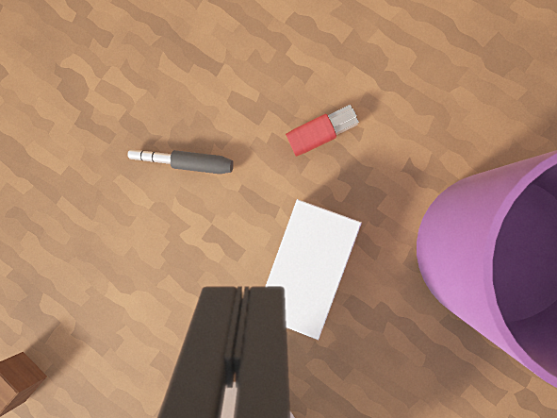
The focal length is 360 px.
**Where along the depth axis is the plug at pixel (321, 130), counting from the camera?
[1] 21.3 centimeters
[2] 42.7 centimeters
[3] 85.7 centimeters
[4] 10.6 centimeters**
1

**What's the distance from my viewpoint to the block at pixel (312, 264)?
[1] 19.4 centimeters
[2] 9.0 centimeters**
1

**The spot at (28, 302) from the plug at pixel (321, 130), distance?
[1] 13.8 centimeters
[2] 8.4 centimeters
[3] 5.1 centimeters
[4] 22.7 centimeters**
4

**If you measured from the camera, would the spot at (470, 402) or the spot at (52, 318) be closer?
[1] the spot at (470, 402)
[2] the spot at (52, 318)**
1

